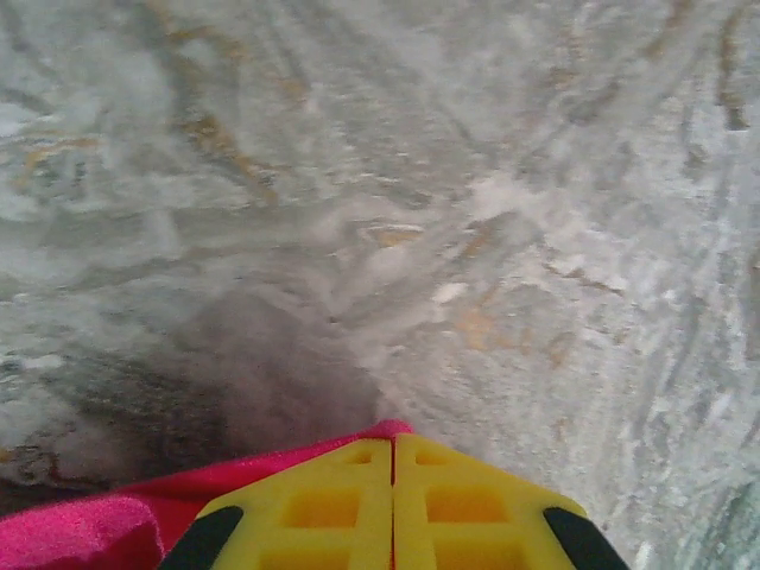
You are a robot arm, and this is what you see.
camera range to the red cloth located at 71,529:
107 mm
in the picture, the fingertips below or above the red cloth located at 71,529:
above
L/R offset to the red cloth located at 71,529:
74 mm left
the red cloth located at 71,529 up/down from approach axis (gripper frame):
25 mm down
